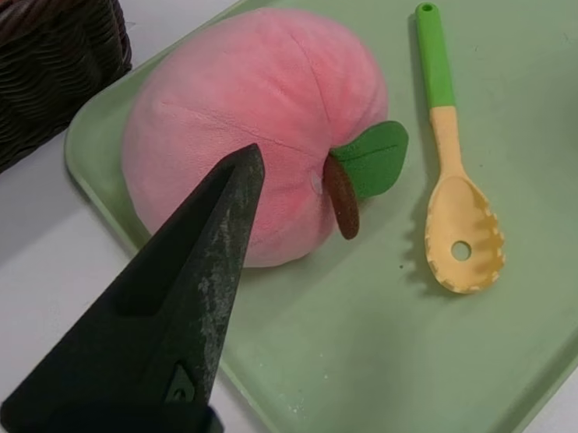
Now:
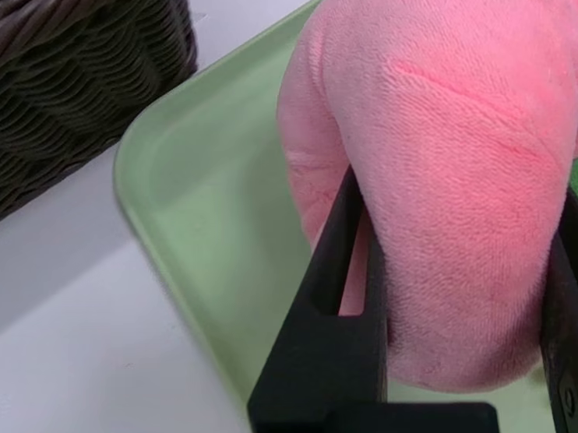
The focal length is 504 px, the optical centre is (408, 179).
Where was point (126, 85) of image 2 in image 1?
[74, 78]
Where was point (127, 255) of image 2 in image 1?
[79, 218]
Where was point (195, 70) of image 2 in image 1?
[130, 68]
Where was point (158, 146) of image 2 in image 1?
[101, 130]
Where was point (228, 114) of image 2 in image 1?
hidden
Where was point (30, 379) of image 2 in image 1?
[0, 322]
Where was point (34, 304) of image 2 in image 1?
out of view
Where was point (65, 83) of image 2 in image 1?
[26, 74]
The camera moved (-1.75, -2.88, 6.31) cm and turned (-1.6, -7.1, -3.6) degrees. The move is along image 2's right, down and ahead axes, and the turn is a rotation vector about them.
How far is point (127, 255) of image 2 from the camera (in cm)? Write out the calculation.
Same point in image 1: (79, 218)
Lens distortion: small
Corrected for the turn = (79, 218) rotated by (1.6, 7.1, 3.6) degrees = (161, 184)
Parallax in y = 184 - 255 = -71 px
Pixels from centre = 184 - 179 = 5 px
Depth = (focal length * move down - pixels from centre * move ahead) / parallax = (504 * (-2.88) - 5 * 6.31) / (-71) = (-1451.52 - 31.55) / (-71) = -1483.07 / (-71) = 20.9 cm
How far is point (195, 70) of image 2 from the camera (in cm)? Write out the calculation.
Same point in image 1: (130, 68)
Lens distortion: small
Corrected for the turn = (130, 68) rotated by (1.6, 7.1, 3.6) degrees = (212, 45)
Parallax in y = 45 - 70 = -25 px
Pixels from centre = 45 - 179 = -134 px
Depth = (focal length * move down - pixels from centre * move ahead) / parallax = (504 * (-2.88) - (-134) * 6.31) / (-25) = (-1451.52 - (-845.54)) / (-25) = -605.98 / (-25) = 24.2 cm
